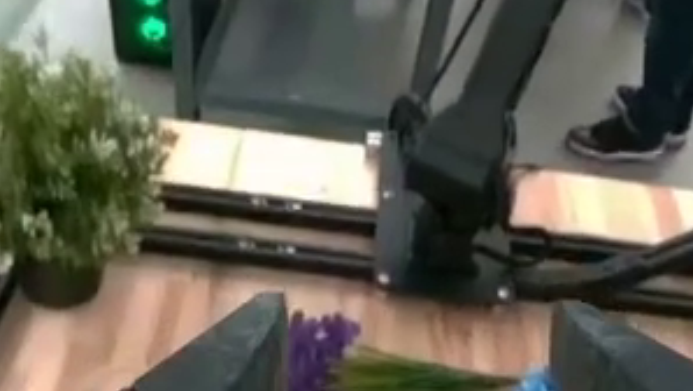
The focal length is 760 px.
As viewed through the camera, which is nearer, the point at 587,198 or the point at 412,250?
the point at 412,250

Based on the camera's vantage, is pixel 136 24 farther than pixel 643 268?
Yes

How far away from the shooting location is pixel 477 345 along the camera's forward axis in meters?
0.644

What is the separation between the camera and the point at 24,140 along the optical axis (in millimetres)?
492

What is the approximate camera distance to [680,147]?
224.1cm

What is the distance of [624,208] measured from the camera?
790 mm

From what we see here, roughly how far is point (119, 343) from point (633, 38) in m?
2.593

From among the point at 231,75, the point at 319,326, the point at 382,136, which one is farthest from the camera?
the point at 231,75

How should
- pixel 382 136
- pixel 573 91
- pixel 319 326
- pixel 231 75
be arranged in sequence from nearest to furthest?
1. pixel 319 326
2. pixel 382 136
3. pixel 231 75
4. pixel 573 91

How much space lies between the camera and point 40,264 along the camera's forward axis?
0.574m

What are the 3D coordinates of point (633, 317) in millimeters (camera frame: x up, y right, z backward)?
(-113, 265, -686)

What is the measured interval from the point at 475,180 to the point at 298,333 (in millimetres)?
183

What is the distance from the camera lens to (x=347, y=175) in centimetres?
77.7

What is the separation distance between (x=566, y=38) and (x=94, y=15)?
1.632m

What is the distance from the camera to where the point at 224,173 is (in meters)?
0.758

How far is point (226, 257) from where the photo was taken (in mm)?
677

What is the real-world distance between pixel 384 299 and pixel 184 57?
1.320 m

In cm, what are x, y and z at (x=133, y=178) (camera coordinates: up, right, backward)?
(1.2, -14.8, -52.7)

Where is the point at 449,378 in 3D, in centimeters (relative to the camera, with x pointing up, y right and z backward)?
(-14.6, 8.3, -60.0)

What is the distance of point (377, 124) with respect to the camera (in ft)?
6.502

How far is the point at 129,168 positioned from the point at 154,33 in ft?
5.775

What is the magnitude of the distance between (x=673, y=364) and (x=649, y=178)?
220.8 centimetres

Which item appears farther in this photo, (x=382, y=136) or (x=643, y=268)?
(x=382, y=136)
